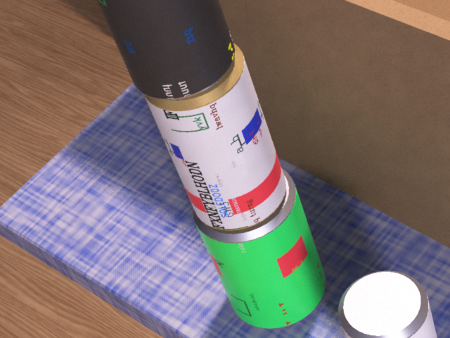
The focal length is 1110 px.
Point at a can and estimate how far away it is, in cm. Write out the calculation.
Pixel: (269, 265)
Edges: (219, 276), (311, 235)
Apparent span = √((311 − 219)² + (276 − 235)²) = 101 px
Actual span ≈ 7.2 cm
Distance from the camera = focal length × actual span / apparent span = 1110 × 7.2 / 101 = 79.1 cm
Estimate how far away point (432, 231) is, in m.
0.828
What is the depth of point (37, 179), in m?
1.001
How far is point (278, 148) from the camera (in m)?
0.927
